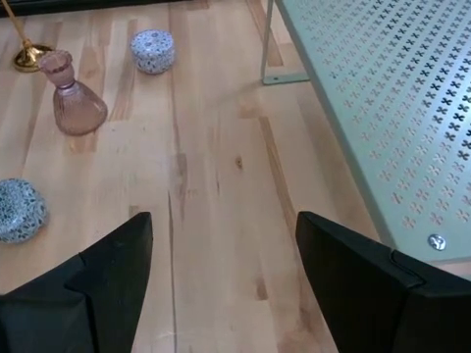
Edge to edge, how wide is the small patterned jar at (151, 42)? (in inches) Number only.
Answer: 2.2
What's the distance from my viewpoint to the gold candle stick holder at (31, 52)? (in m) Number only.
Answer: 0.493
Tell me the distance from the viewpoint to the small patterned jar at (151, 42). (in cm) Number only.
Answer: 44.3
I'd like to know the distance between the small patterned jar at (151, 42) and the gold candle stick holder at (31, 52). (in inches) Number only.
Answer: 7.9
